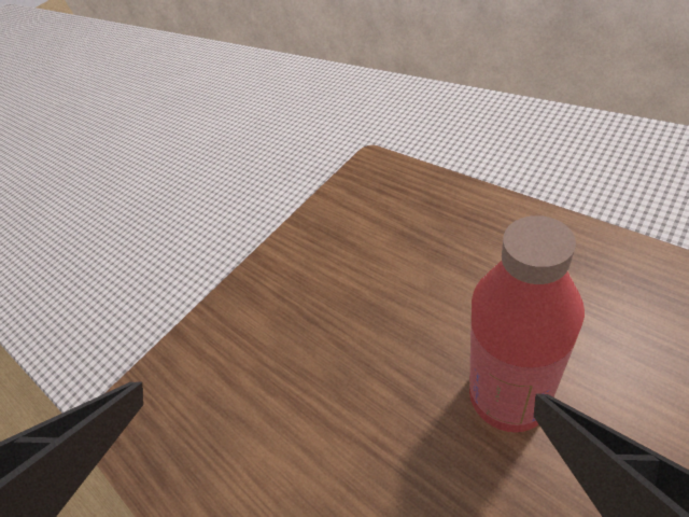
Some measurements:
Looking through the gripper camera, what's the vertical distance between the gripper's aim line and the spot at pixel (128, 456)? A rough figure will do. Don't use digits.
Down: six inches.
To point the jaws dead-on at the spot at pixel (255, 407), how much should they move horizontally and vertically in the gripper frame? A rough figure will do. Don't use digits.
Left: three inches; down: five inches.
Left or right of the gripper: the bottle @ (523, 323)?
Right.
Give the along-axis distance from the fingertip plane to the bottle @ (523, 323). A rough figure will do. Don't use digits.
Four inches.
